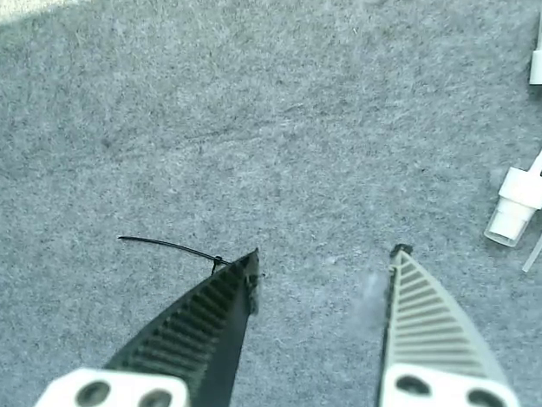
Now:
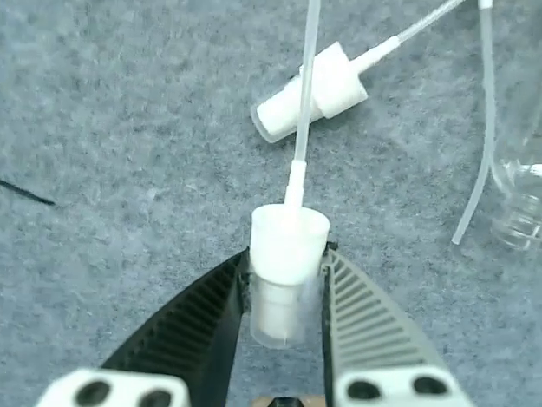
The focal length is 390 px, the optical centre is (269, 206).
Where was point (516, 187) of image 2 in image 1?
out of view
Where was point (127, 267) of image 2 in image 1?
[314, 317]
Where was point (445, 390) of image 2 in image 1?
on the gripper
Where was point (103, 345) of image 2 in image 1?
[299, 381]
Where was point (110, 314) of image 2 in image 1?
[303, 355]
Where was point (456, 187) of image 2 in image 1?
out of view
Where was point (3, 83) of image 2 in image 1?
[231, 201]
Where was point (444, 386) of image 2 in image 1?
on the gripper
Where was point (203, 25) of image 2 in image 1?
[359, 146]
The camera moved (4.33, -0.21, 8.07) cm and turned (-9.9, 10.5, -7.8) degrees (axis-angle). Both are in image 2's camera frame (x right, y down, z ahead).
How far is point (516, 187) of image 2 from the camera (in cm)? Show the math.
In image 1: out of view, so can't triangulate
Depth by eye ≈ 16.4 cm
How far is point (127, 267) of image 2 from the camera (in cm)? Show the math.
In image 1: (314, 317)
Lens distortion: small
Without the rotation = (314, 317) rotated by (9.9, -10.5, 7.8) degrees = (232, 247)
Parallax in x = 232 - 127 = 105 px
Pixels from centre = 232 - 269 = -37 px
Depth = (focal length × move right - pixels from centre × move ahead) / parallax = (390 × 4.33 - (-37) × 8.07) / 105 = (1688.7 - (-298.59)) / 105 = 1987.29 / 105 = 18.9 cm
